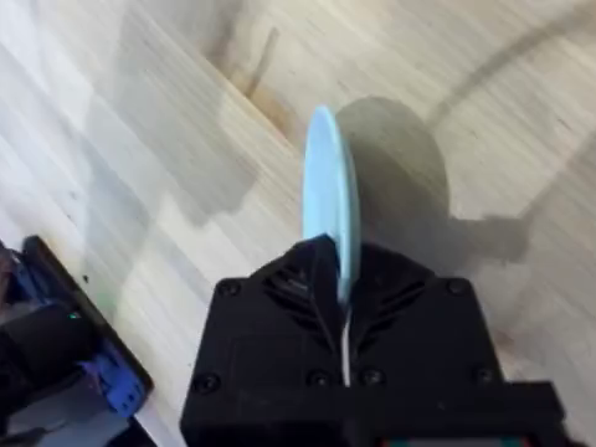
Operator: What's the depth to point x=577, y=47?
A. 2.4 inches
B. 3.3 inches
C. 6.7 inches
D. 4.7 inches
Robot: C.
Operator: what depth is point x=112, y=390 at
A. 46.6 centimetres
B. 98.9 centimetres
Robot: A.
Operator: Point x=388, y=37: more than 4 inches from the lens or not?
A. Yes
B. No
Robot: A.
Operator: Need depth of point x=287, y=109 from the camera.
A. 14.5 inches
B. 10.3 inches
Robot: B.
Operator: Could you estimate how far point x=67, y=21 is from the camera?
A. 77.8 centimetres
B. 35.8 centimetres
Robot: B.
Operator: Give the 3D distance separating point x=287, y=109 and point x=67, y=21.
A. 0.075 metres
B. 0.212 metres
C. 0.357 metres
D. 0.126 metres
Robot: B.
